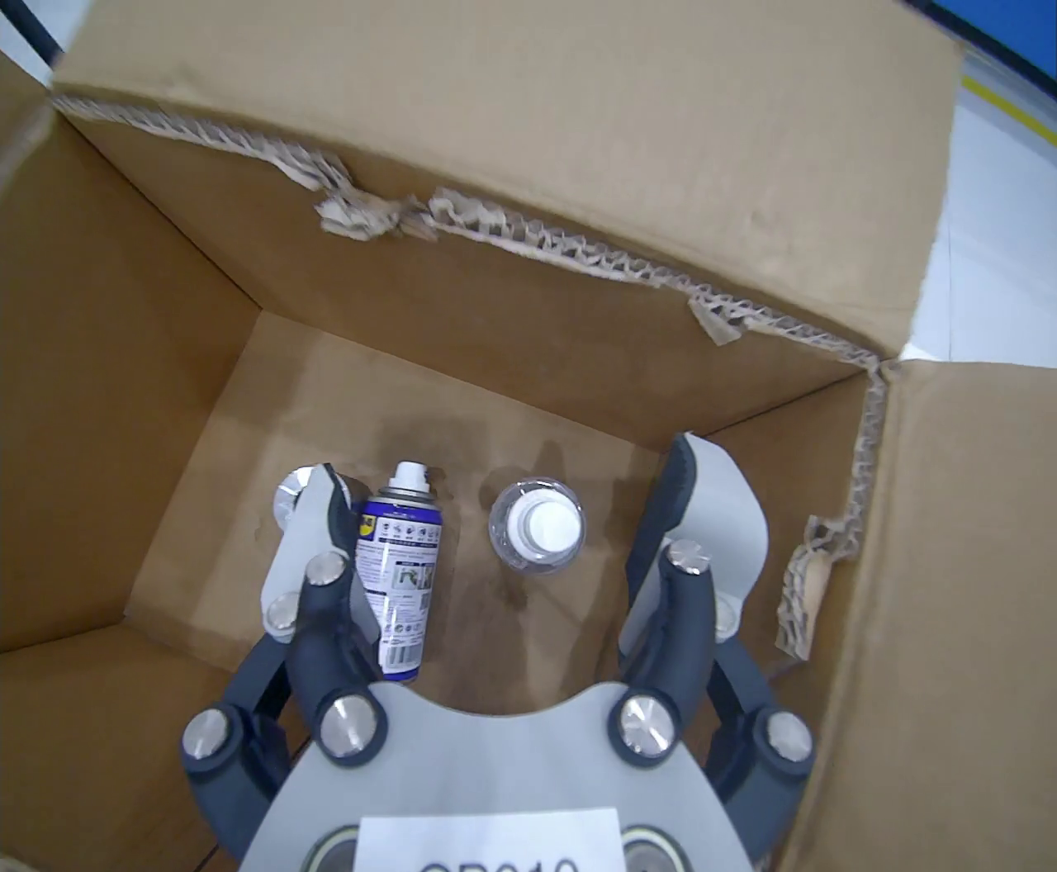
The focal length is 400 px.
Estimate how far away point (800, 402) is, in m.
0.149
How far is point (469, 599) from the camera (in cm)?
24.2
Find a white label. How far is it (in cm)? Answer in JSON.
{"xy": [493, 843], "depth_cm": 4.7}
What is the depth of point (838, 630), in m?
0.106
